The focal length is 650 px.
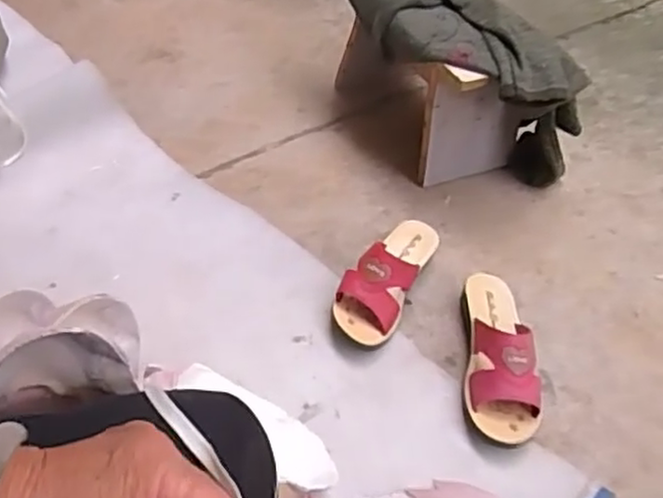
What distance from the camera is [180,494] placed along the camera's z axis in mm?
276

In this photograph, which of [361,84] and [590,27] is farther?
[590,27]

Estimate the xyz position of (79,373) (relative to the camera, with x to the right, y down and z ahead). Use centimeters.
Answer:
(-16.8, 8.2, 43.1)

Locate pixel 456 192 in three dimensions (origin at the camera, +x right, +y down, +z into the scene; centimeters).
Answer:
(19.4, -9.7, 109.9)

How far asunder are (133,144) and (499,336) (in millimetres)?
637

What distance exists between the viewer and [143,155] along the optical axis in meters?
1.055

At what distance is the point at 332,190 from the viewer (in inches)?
41.66

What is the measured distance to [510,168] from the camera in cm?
114.4

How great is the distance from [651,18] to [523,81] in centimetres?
81.2

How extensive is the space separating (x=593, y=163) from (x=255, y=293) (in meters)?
0.645

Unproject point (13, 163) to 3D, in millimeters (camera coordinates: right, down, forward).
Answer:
(-527, -139, 1011)

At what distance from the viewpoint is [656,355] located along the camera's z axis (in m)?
0.958

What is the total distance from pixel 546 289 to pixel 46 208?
746mm

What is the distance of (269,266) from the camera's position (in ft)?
3.124

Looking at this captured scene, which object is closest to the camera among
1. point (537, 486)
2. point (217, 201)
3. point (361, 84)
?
point (537, 486)

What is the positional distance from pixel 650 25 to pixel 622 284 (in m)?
0.765

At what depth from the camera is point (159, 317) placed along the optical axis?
0.894 meters

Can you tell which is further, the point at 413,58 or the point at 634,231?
the point at 634,231

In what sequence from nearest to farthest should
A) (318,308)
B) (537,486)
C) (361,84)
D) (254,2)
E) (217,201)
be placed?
(537,486) < (318,308) < (217,201) < (361,84) < (254,2)

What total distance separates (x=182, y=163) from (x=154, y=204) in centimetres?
10.6

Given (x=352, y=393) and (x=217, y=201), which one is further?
(x=217, y=201)

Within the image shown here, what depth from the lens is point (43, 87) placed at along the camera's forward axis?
1.108 metres

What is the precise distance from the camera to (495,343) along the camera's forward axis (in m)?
0.840
